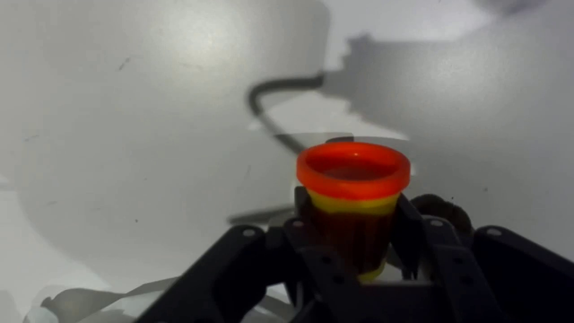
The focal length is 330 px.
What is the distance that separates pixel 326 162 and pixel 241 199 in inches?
2.98

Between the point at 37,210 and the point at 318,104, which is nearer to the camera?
the point at 318,104

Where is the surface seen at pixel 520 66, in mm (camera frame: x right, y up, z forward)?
(126, 53, 180)

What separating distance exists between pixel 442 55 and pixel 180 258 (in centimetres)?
21.6

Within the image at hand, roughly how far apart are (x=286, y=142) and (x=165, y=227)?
0.107 m

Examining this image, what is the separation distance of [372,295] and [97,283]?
242 millimetres

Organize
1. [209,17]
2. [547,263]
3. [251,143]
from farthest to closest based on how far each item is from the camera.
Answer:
[251,143], [209,17], [547,263]

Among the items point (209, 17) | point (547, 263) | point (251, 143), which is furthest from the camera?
point (251, 143)

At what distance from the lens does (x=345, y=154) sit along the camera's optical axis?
0.170 m

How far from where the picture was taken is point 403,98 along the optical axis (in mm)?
190

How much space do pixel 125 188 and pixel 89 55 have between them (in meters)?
0.086

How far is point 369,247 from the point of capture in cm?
14.9

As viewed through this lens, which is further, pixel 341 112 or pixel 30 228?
pixel 30 228

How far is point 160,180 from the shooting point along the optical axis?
22.0 cm

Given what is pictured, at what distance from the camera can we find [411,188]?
20.7 centimetres

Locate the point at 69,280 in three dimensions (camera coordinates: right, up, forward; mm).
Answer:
(-167, -90, 252)

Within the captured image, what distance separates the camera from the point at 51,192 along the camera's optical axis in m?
0.228

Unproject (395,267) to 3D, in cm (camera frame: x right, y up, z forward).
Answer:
(7.4, -7.1, 22.6)

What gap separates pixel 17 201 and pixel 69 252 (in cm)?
5.0

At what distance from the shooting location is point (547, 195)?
20.2 centimetres

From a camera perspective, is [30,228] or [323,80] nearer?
[323,80]

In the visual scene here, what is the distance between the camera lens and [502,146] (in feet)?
0.638

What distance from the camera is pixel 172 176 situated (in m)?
0.218
